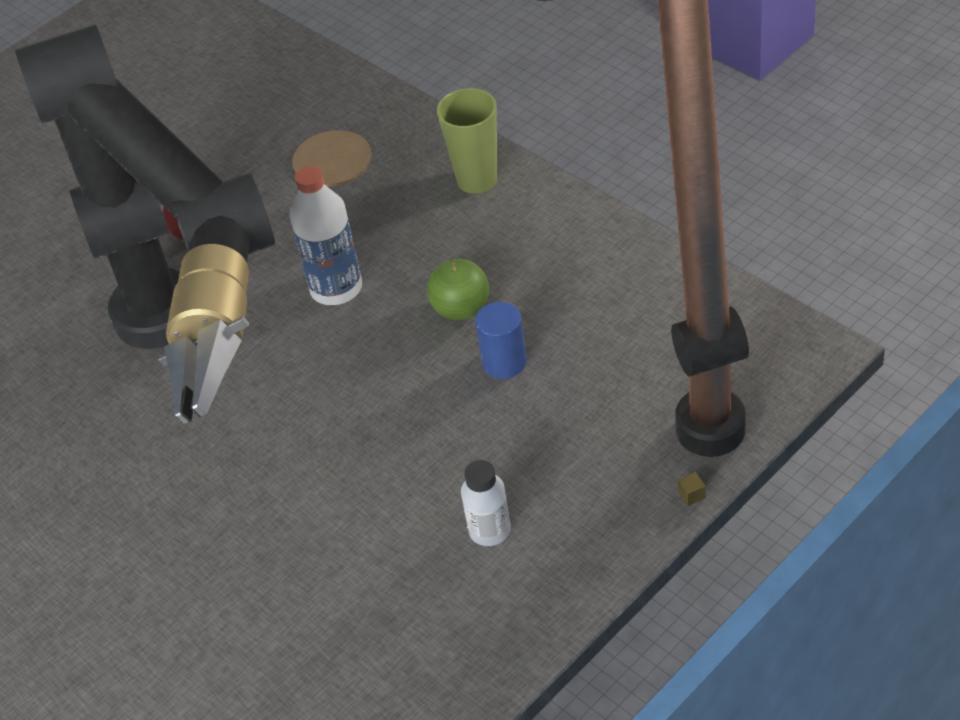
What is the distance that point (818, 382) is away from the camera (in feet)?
5.949

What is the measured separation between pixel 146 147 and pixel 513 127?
155.4cm

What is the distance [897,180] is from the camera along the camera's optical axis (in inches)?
118.14

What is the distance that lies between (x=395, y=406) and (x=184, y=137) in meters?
0.556

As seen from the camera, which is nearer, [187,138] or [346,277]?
[346,277]

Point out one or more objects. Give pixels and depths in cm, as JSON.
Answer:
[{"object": "block", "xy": [691, 489], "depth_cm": 171.4}, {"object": "bottle", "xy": [485, 504], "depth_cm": 167.0}]

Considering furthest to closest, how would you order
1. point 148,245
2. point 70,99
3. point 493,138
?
point 493,138 > point 148,245 > point 70,99

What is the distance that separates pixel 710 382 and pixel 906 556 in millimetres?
261

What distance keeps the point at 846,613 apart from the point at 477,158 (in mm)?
757

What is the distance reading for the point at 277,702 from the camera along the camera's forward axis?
5.340ft

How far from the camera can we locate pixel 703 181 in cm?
152.6

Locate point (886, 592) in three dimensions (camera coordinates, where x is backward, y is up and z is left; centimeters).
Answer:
(-157.4, -21.5, -37.6)

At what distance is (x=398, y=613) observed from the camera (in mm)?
1679

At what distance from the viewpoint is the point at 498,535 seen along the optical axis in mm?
1711

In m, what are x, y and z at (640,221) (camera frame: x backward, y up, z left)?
(-2.001, 0.163, -0.189)

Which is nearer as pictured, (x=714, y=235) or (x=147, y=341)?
(x=714, y=235)

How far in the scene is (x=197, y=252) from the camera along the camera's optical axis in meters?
1.670

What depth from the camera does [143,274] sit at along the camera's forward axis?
188.7 cm
